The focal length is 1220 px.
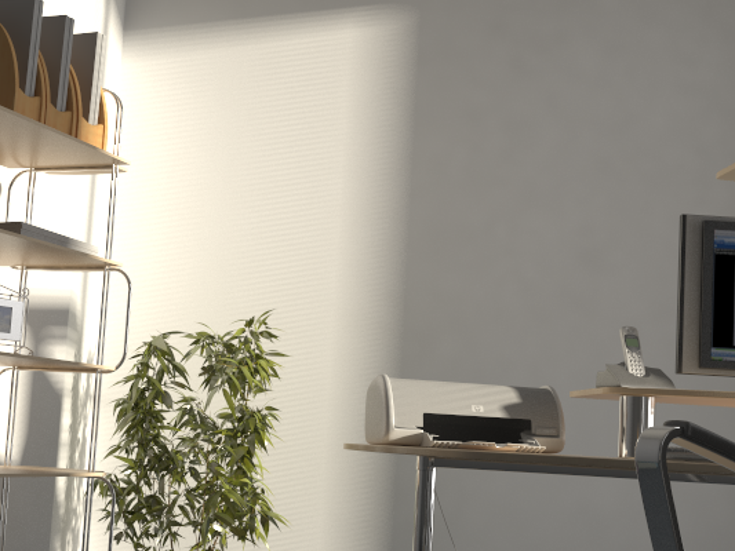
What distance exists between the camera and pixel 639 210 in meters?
4.51

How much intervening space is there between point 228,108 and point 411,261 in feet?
2.80

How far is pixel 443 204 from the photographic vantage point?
4433 mm

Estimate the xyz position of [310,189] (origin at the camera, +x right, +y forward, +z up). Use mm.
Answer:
(-202, 4387, 307)

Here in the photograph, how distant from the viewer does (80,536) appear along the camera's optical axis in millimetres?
4076

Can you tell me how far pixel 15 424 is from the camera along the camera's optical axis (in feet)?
10.6

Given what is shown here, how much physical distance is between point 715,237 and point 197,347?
178cm

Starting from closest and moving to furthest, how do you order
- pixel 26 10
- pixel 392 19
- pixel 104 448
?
pixel 26 10 → pixel 104 448 → pixel 392 19

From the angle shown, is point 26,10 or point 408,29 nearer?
point 26,10

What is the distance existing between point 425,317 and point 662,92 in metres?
1.24

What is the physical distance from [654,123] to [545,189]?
49 centimetres

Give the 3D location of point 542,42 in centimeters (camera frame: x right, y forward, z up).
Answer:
(65, 456, 87)

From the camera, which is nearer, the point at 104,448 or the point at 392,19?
the point at 104,448

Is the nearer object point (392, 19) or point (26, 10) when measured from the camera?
point (26, 10)

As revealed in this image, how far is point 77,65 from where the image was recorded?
9.69ft

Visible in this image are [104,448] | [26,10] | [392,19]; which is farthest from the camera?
[392,19]

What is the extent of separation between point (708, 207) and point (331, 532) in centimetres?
183

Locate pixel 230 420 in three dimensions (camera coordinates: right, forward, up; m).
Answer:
(-0.43, 3.83, -0.46)

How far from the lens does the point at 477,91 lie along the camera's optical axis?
4502 mm

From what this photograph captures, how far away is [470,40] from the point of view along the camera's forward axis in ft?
14.8

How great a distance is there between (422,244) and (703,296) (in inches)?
66.9

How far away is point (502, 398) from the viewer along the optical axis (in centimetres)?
279

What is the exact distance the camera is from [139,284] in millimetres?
4279
